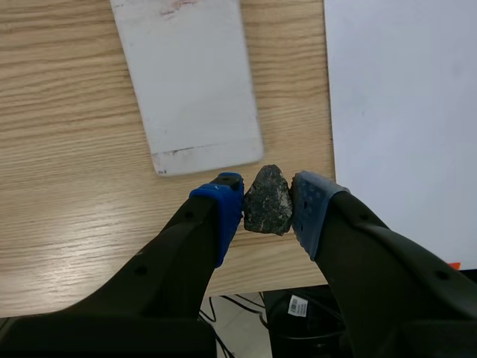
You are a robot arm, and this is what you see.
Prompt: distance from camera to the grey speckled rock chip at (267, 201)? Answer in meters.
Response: The grey speckled rock chip at (267, 201) sits about 0.127 meters away.

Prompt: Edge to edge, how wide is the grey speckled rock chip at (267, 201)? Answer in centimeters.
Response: About 2.1 centimeters, judging by the image.

